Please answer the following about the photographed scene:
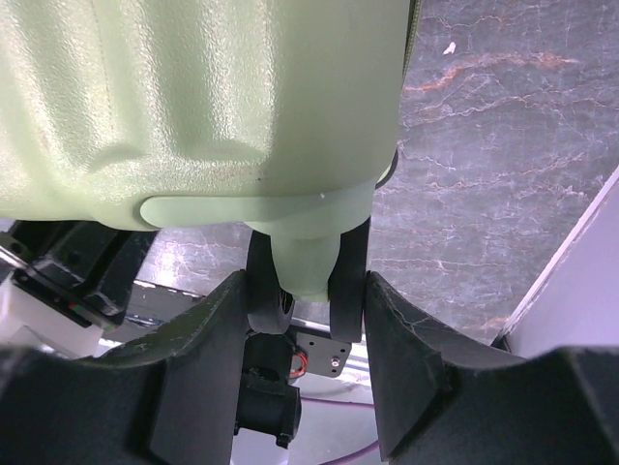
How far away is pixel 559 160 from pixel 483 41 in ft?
0.432

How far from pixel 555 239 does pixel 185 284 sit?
407mm

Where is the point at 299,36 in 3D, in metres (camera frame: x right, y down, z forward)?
(-0.002, -0.036, 0.069)

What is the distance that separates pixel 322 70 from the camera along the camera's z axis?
73mm

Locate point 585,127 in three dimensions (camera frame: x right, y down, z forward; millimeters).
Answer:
(239, -92, 323)

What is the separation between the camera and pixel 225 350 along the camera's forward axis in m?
0.101

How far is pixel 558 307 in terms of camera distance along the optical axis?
409 mm

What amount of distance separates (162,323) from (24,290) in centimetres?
30.6

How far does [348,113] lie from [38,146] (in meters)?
0.071

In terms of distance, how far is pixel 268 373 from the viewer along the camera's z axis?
0.405m

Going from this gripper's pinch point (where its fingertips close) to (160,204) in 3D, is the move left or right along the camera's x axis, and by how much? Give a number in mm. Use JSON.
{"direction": "left", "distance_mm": 36}

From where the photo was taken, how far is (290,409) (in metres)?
0.351

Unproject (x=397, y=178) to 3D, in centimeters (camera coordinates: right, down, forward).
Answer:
(8.4, -5.2, 35.9)

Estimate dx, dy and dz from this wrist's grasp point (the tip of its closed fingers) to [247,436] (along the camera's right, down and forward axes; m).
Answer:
(-0.052, 0.159, 0.176)

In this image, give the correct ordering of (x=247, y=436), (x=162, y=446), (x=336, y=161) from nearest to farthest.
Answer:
(x=162, y=446)
(x=336, y=161)
(x=247, y=436)

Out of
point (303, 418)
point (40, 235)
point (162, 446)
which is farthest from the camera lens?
point (303, 418)

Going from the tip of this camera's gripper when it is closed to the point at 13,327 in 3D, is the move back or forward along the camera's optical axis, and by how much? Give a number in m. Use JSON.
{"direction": "forward", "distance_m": 0.030}

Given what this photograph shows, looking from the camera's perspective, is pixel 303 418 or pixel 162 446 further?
pixel 303 418

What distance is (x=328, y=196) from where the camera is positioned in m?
0.095

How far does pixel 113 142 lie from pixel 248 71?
35 millimetres

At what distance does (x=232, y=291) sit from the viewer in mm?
118

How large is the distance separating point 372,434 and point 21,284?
20.68 inches

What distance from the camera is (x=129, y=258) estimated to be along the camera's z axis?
0.222 meters

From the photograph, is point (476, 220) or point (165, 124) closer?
point (165, 124)

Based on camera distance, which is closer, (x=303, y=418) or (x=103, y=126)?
(x=103, y=126)

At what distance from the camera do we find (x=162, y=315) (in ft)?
1.549

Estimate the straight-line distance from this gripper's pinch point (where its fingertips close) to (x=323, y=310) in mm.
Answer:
313
